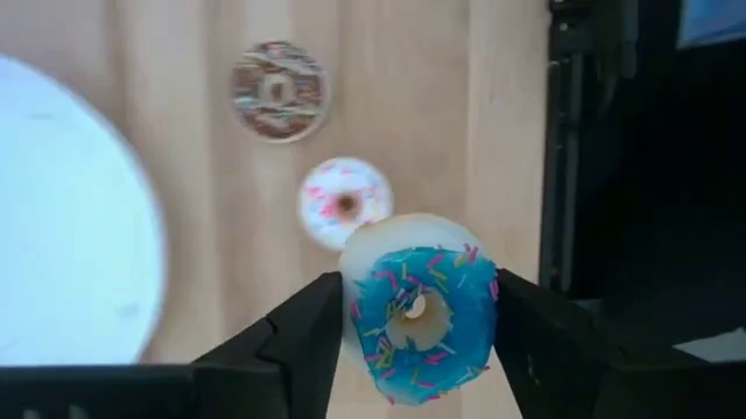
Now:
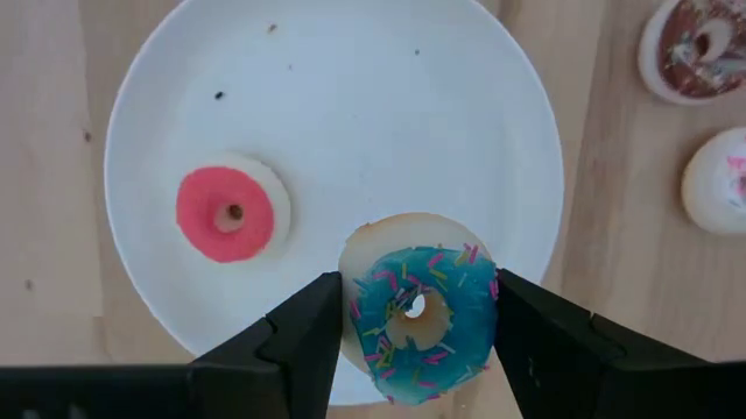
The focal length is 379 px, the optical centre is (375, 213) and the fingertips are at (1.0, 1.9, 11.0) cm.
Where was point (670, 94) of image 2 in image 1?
[259, 136]
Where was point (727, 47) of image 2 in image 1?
[289, 95]
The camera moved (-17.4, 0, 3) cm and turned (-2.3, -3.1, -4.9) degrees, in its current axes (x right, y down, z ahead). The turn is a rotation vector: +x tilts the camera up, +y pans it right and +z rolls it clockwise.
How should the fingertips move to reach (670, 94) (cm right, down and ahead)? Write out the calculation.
In image 1: (259, 136)
Lens distortion: small
Corrected for the turn = (259, 136) rotated by (2.3, 3.1, 4.9) degrees = (288, 113)
Parallax in x = 288 − 670 = -382 px
Pixels from centre = 288 − 375 = -87 px
Depth = (focal length × move right − pixels from centre × move ahead) ÷ parallax = (379 × (-17.4) − (-87) × 3) ÷ (-382) = (-6594.6 − (-261)) ÷ (-382) = -6333.6 ÷ (-382) = 16.6 cm
Right of the camera ≈ 13.1 cm
Down from the camera ≈ -5.3 cm
Offset = (right, down, depth) − fingertips = (13.1, -5.3, 16.6) − (1.0, 1.9, 11.0) = (12.1, -7.2, 5.6) cm
Is that point where the fingertips would close? no
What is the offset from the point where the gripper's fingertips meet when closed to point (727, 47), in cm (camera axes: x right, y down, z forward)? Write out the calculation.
In image 1: (289, 95)
Lens distortion: small
Corrected for the turn = (289, 95) rotated by (2.3, 3.1, 4.9) degrees = (320, 73)
Parallax in x = 320 − 727 = -407 px
Pixels from centre = 320 − 375 = -55 px
Depth = (focal length × move right − pixels from centre × move ahead) ÷ parallax = (379 × (-17.4) − (-55) × 3) ÷ (-407) = (-6594.6 − (-165)) ÷ (-407) = -6429.6 ÷ (-407) = 15.8 cm
Right of the camera ≈ 14.9 cm
Down from the camera ≈ -7.0 cm
Offset = (right, down, depth) − fingertips = (14.9, -7.0, 15.8) − (1.0, 1.9, 11.0) = (13.9, -8.9, 4.8) cm
Is that point where the fingertips would close? no
